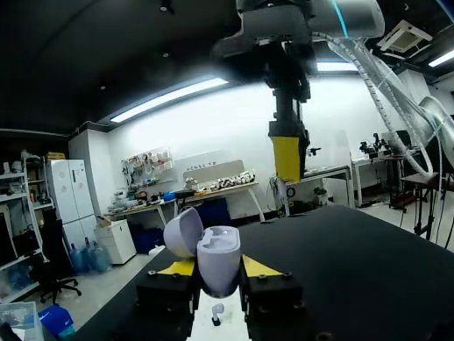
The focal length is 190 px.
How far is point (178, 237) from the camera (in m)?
0.093
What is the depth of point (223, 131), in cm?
309.7
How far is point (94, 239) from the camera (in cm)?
267.0
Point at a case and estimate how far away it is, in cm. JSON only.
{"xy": [218, 249], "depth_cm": 9.0}
